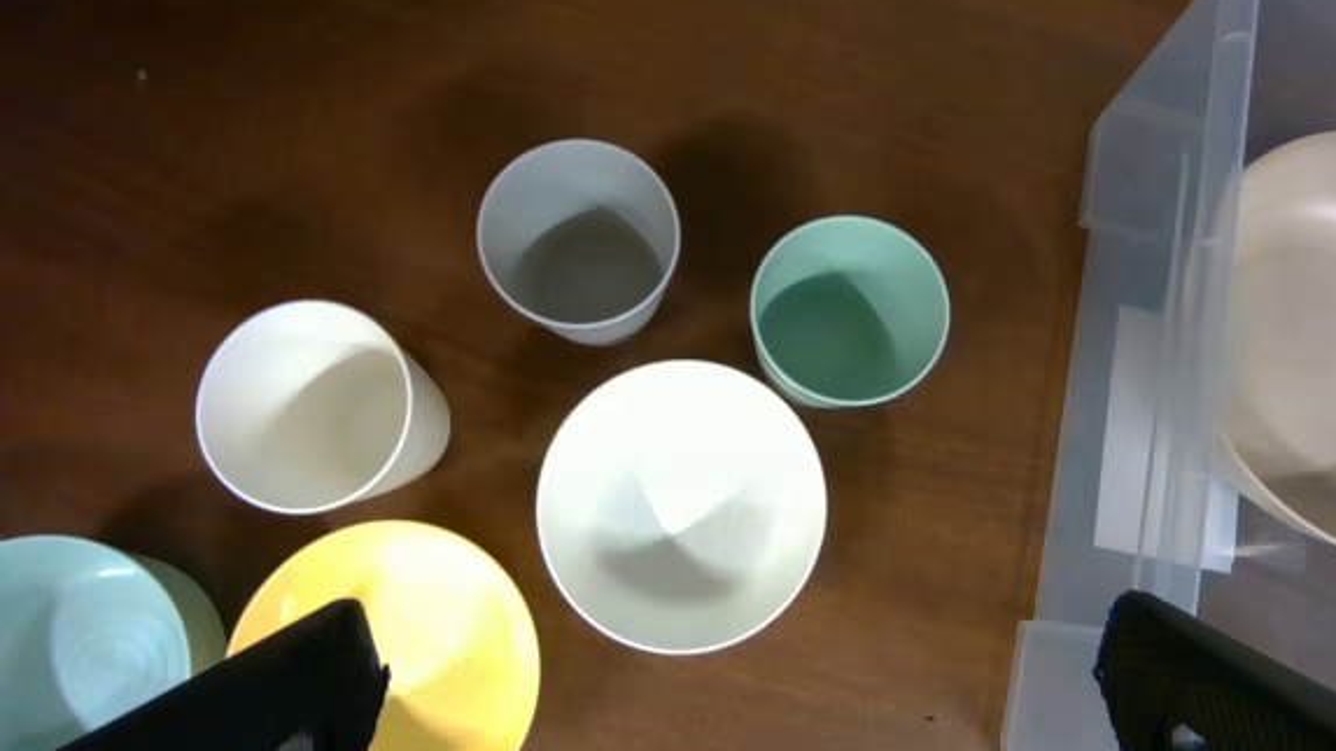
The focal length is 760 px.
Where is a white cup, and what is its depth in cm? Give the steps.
Pixel: (322, 413)
Edges: (234, 491), (394, 341)
Size in pixels = sqrt((394 - 234)^2 + (491 - 341)^2) = 219 px
Physical size ≈ 9.3 cm
Distance = focal length * physical size / size in pixels = 760 * 9.3 / 219 = 32.3 cm
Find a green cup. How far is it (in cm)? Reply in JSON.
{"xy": [847, 290], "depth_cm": 36.5}
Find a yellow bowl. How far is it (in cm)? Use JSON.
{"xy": [437, 593], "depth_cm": 34.0}
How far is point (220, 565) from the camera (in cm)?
34.0
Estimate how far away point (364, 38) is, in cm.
39.2
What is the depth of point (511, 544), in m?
0.351
